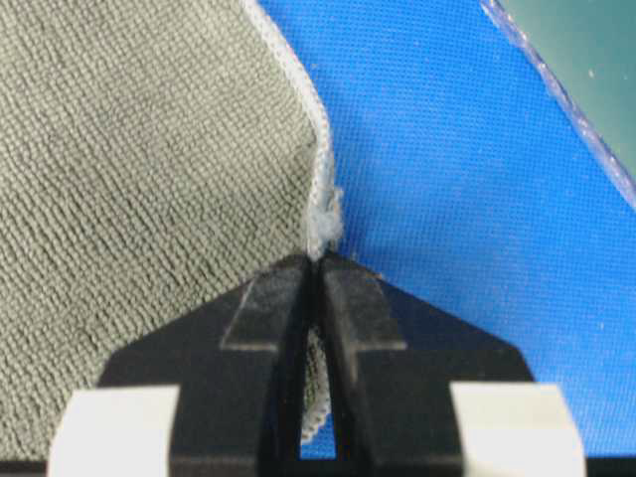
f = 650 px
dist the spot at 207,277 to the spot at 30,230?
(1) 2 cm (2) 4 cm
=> 2
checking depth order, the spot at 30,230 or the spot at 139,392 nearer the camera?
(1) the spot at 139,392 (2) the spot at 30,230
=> 1
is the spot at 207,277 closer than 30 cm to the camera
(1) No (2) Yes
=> 2
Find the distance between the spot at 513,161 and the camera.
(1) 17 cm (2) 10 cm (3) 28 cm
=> 1
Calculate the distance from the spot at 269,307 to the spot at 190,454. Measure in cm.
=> 4 cm.
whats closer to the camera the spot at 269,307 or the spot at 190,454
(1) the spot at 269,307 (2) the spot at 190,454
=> 2
